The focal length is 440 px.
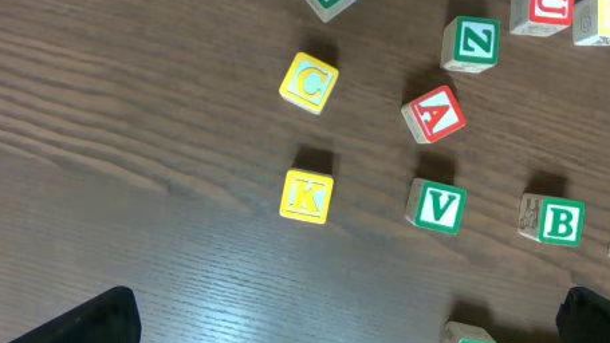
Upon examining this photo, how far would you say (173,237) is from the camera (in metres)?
0.313

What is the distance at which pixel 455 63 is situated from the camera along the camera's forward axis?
0.283 m

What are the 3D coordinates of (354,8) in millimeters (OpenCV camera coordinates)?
(35, -115, 302)

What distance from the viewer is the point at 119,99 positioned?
0.309 metres

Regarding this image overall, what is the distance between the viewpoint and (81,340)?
3.32 inches

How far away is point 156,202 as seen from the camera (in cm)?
31.2

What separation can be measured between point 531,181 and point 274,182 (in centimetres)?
18.7

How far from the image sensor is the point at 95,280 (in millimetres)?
316

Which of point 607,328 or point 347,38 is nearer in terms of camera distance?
point 607,328

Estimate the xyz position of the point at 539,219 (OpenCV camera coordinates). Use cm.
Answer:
(15.7, 3.2, 27.8)

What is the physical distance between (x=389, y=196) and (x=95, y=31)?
0.232m

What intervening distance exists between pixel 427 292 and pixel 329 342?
7.9cm

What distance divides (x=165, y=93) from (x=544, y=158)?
0.902 ft

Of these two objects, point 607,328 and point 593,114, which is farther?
point 593,114

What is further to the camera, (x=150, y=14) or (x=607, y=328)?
(x=150, y=14)

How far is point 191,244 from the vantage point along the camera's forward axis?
1.027 ft

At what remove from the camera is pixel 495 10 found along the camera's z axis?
0.300 metres

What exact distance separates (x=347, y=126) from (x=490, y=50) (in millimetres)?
107

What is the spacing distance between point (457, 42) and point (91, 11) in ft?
0.812

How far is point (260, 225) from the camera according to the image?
31.1 centimetres

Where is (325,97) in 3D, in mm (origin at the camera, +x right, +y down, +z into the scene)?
(13, -48, 277)
